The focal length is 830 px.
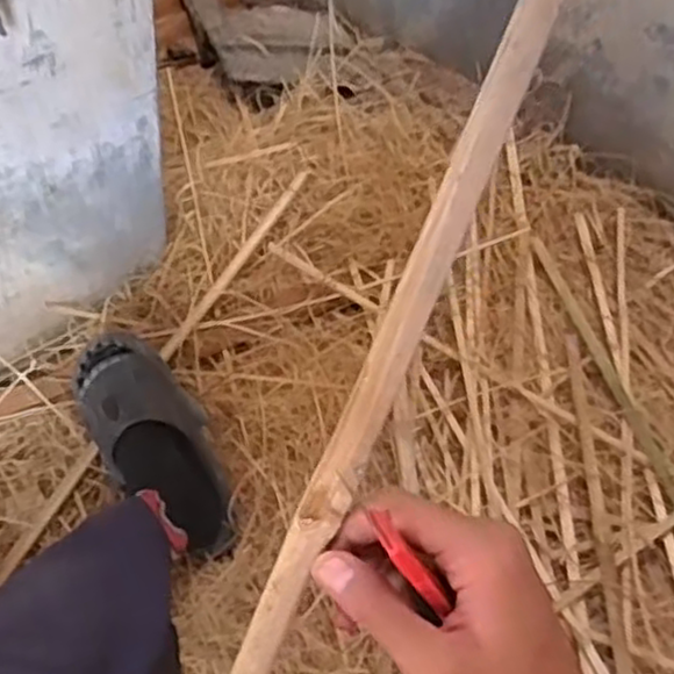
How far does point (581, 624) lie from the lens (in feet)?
3.079

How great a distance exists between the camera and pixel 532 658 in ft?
1.140

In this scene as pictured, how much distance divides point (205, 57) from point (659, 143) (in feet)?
2.529

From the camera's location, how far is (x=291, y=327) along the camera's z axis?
1.137 metres

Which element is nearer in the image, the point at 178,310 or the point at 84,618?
the point at 84,618

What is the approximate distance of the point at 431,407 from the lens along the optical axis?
43.29 inches

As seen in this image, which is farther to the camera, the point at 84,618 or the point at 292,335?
the point at 292,335

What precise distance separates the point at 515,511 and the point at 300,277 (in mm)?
425

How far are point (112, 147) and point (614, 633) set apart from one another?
773 millimetres

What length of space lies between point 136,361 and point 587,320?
0.632 metres

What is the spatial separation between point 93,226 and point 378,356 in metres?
0.721

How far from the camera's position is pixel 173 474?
3.071ft

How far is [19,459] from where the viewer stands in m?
0.980

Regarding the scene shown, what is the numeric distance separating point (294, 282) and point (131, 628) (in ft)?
2.041

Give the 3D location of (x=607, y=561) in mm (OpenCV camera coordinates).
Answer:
(302, 256, 979)

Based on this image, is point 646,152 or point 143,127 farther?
point 646,152

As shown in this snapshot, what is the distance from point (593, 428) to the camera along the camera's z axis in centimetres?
108.0

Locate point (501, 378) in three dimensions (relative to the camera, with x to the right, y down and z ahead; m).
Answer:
(0.211, 0.055, 1.121)

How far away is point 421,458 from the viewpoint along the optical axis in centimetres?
104.9

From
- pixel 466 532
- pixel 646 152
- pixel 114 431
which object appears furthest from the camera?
pixel 646 152

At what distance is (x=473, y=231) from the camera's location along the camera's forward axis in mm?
1257

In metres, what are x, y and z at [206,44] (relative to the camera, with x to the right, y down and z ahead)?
(-0.239, -0.525, 1.496)

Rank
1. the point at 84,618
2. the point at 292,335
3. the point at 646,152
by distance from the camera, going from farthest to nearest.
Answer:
1. the point at 646,152
2. the point at 292,335
3. the point at 84,618
